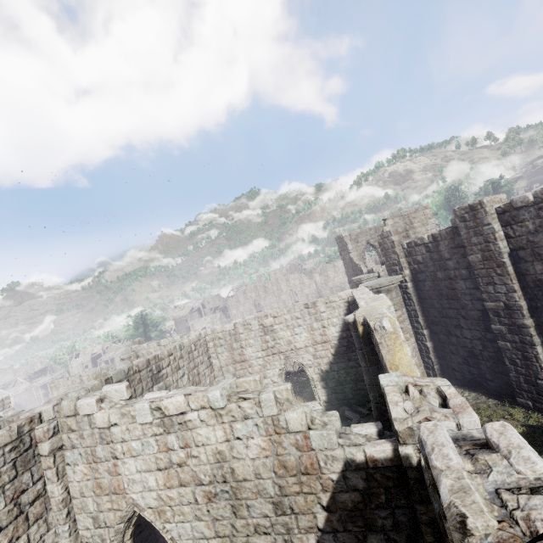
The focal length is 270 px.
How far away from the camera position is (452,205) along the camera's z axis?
5478cm

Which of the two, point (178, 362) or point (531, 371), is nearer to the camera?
point (531, 371)

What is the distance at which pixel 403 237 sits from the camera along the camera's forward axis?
49.4 feet

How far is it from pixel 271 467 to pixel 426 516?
2910mm

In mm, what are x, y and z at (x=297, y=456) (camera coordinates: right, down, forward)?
(541, 3875, 5676)

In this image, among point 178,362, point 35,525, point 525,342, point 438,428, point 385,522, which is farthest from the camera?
point 178,362

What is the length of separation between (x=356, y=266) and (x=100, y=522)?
22.2 meters

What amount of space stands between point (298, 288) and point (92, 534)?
1919 inches

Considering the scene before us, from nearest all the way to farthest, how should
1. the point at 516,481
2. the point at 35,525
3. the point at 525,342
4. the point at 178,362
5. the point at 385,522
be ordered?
the point at 516,481, the point at 385,522, the point at 35,525, the point at 525,342, the point at 178,362

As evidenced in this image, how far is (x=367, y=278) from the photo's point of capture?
70.1 ft

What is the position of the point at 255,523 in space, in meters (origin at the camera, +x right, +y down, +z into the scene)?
(-0.35, 5.57, 5.99)

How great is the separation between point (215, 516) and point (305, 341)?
9674 mm

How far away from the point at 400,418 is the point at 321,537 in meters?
3.21

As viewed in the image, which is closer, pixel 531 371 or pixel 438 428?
pixel 438 428

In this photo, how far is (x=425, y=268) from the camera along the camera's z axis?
45.5ft

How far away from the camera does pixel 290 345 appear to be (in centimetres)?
1541

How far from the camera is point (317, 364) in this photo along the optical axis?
1518cm

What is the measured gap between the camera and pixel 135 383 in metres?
10.5

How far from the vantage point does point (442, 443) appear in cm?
240

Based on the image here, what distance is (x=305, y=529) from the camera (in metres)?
5.71

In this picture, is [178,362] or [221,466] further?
[178,362]

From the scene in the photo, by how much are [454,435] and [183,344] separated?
13145 mm

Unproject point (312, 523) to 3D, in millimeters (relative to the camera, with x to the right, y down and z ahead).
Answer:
(860, 5255, 5672)
